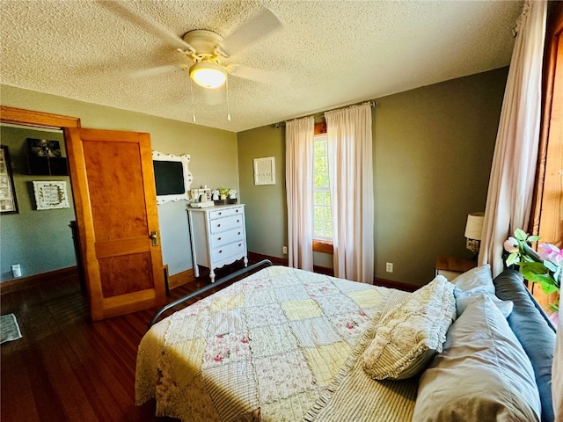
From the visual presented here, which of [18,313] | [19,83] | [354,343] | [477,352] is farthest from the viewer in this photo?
[18,313]

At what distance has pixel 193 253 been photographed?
11.3 feet

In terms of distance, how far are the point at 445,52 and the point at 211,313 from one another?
103 inches

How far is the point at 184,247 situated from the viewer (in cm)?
336

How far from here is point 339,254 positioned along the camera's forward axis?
9.94ft

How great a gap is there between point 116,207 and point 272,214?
7.11 feet

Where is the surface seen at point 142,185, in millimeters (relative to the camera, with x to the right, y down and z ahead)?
(-1623, -292, 2568)

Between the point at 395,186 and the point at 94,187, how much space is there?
133 inches

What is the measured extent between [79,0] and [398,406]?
235 cm

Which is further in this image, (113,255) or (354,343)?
(113,255)

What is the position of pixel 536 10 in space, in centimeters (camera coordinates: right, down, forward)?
(137, -108, 119)

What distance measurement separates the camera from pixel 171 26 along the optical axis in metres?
1.37

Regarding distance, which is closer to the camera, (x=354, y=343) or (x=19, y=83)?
(x=354, y=343)

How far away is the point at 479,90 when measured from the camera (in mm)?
2123

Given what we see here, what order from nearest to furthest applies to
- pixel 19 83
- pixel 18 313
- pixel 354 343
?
pixel 354 343 < pixel 19 83 < pixel 18 313

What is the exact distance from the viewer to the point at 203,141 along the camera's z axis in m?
3.56

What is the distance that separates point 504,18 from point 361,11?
95 cm

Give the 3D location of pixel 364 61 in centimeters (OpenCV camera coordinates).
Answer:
(69, -123, 182)

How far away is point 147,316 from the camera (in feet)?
8.14

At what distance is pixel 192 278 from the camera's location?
345 centimetres

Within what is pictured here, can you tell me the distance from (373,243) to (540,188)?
1658 millimetres

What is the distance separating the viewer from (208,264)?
10.5 ft

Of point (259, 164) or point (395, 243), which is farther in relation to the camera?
point (259, 164)
